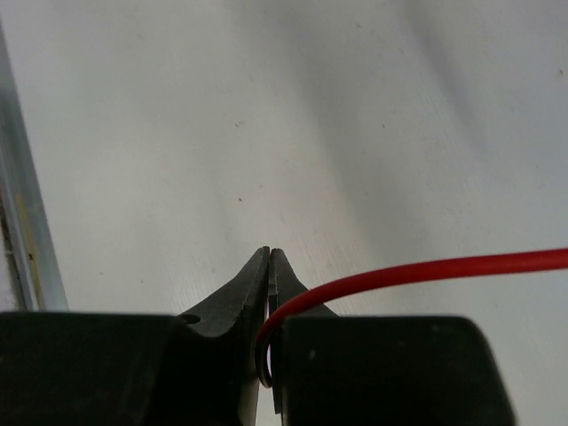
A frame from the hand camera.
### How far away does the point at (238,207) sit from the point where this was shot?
32.6 centimeters.

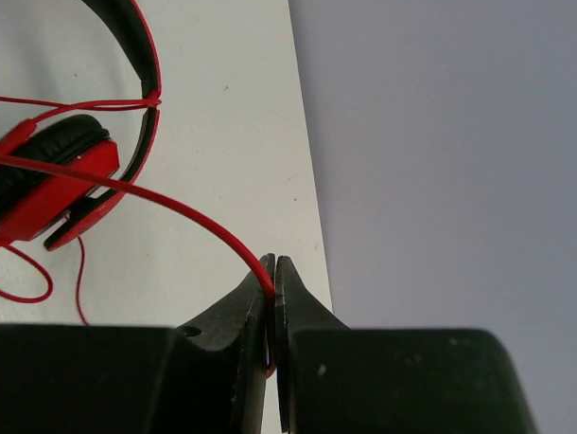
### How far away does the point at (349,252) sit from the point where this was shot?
65.1 centimeters.

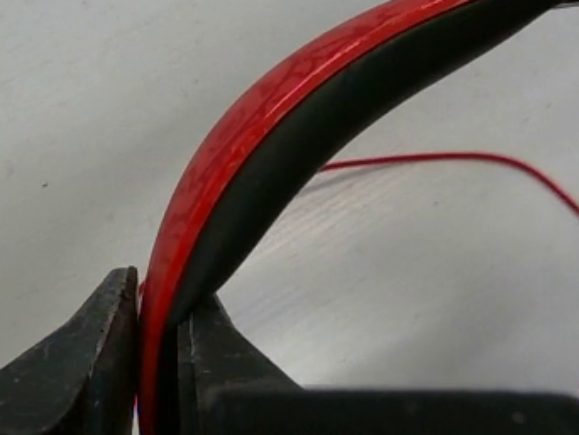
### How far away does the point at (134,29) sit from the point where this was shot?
31.8 centimeters.

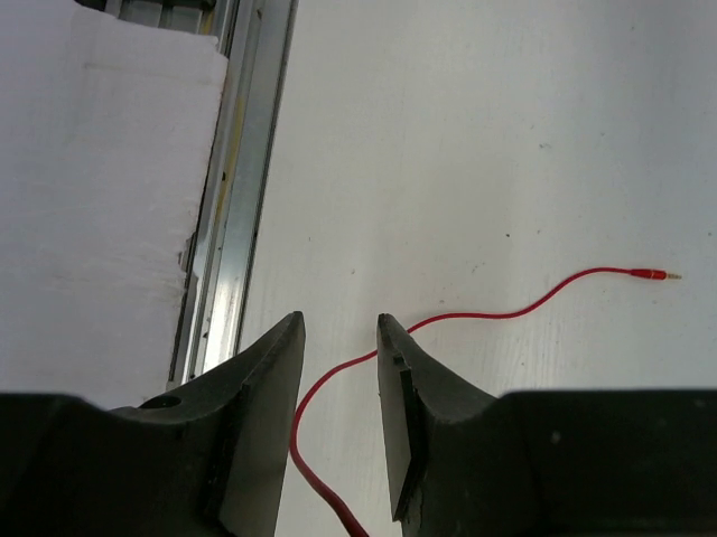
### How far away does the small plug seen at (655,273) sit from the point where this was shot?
32.0 centimeters.

